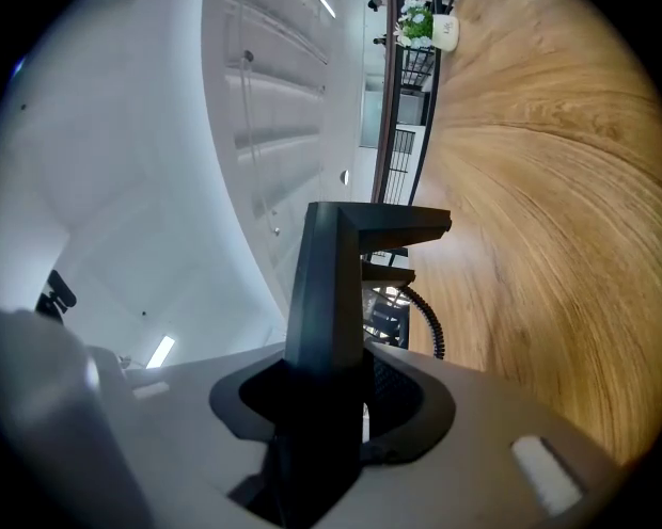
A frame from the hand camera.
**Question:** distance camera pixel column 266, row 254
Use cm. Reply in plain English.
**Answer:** The depth of pixel column 266, row 254 is 193.4 centimeters.

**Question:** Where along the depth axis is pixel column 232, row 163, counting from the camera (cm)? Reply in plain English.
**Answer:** The z-distance from the camera to pixel column 232, row 163 is 111.9 centimeters.

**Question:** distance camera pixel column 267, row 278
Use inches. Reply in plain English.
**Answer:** From the lens, pixel column 267, row 278 is about 81.4 inches away.

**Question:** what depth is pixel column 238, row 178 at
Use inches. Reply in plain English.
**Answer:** In this image, the depth of pixel column 238, row 178 is roughly 48.8 inches.

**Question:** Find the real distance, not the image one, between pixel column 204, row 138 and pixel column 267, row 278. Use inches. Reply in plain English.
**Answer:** The real-world distance between pixel column 204, row 138 and pixel column 267, row 278 is approximately 66.1 inches.

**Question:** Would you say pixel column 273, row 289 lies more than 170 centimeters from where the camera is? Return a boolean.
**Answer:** true

